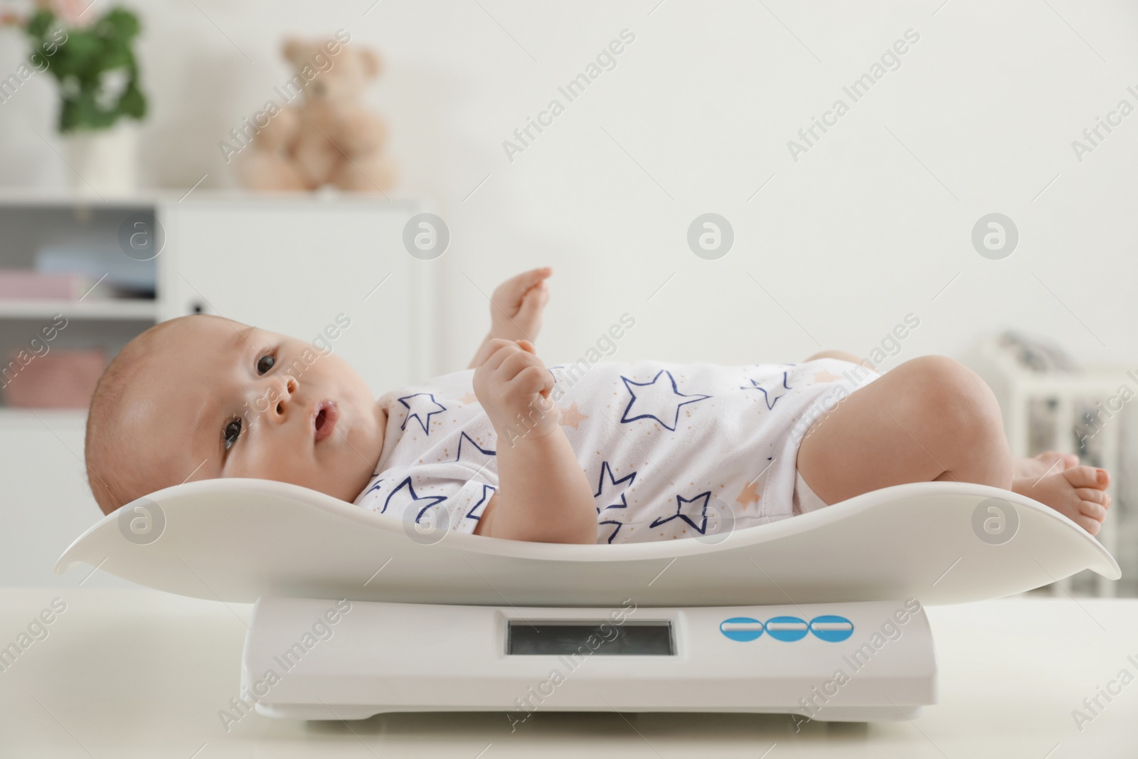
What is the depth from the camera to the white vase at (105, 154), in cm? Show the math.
Edge pixels: (63, 152), (139, 152)
Real span across the view ≈ 20.0 cm
Apparent span = 139 − 63 = 76 px
Focal length ≈ 880 px
Depth = focal length × real span / apparent span = 880 × 20.0 / 76 = 231.6 cm
